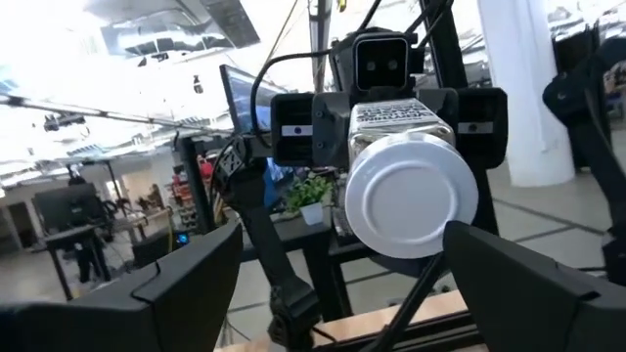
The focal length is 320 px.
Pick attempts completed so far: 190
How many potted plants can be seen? There is one potted plant.
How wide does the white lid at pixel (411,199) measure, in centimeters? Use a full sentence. Width-wise, the white lid at pixel (411,199) comes in at 4 centimeters.
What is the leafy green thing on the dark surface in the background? It is a small plant in a white pot.
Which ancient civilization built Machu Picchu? The Inca
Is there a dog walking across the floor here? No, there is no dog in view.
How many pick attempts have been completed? 190 attempts
